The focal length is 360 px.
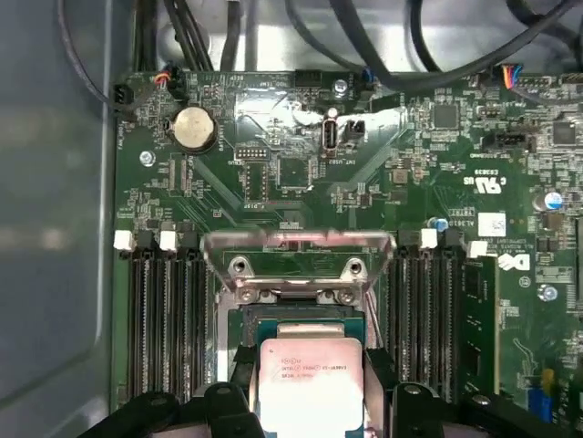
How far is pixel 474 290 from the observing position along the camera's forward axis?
157 mm

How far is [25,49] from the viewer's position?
124 millimetres

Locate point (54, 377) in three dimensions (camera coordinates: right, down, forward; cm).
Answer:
(-9.3, 6.0, 14.0)

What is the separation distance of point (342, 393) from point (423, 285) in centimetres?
6.5

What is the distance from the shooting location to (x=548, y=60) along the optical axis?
0.190 metres

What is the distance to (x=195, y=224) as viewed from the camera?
0.178 m

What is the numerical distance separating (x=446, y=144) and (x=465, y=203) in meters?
0.030

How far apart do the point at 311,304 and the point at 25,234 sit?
0.111 m

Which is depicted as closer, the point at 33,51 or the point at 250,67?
the point at 33,51

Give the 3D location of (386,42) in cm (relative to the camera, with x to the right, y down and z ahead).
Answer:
(5.1, -9.8, 19.3)

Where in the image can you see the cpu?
(310,384)

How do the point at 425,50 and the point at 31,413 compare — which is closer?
the point at 31,413

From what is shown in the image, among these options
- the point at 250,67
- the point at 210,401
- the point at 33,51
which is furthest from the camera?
the point at 250,67

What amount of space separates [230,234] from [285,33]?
0.373 ft

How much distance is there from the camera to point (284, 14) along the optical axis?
195 millimetres

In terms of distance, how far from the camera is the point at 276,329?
0.482 ft

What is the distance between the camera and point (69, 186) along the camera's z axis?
0.149 meters

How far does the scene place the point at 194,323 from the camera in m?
0.175
